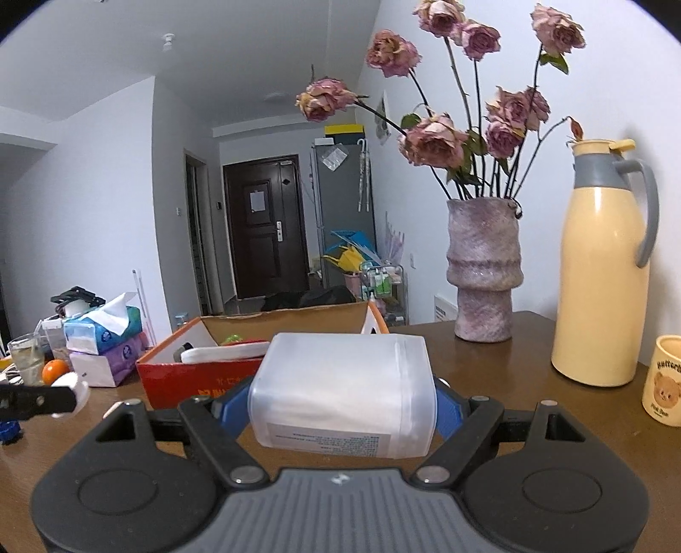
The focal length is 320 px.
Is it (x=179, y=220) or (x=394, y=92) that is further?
(x=179, y=220)

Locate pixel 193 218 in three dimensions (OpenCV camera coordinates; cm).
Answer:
(-178.9, -107.0, 342.7)

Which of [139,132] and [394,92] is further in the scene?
[139,132]

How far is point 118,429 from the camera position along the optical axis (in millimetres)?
70

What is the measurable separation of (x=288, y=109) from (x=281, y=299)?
11.225ft

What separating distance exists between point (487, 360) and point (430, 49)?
1319mm

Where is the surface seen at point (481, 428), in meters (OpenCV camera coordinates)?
(0.037, 0.032, 0.073)

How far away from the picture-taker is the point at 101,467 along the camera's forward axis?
0.046 metres

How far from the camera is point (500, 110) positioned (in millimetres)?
320

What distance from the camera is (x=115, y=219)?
2.268m

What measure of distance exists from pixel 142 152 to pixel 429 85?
96.17 inches

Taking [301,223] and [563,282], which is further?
[301,223]

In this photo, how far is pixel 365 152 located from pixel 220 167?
2624 mm

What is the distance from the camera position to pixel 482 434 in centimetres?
7.0

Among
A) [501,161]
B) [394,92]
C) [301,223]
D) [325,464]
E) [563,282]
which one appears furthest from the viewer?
[301,223]

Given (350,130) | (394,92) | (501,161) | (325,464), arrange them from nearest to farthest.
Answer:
(325,464), (501,161), (394,92), (350,130)

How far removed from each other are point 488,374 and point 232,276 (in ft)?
15.300

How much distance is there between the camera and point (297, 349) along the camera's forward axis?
0.145 meters

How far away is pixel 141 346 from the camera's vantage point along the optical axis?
53.4 centimetres

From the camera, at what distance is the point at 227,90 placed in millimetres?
2785

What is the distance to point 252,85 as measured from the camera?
2.792m

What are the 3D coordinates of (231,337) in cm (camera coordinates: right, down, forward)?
(-20.6, 5.6, 56.6)

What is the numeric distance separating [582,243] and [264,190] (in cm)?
466.1
